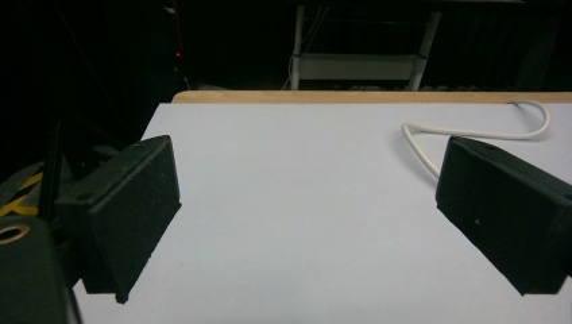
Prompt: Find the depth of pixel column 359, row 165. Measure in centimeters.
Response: 31.0 centimeters

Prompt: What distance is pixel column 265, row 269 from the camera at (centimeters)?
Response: 19.8 centimeters

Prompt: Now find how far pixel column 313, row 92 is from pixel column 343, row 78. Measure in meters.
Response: 1.314 meters

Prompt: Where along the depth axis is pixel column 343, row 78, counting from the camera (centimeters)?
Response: 172.2 centimeters

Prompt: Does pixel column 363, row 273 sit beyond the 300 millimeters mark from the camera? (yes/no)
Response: no

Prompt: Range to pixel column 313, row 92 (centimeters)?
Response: 49.7 centimeters

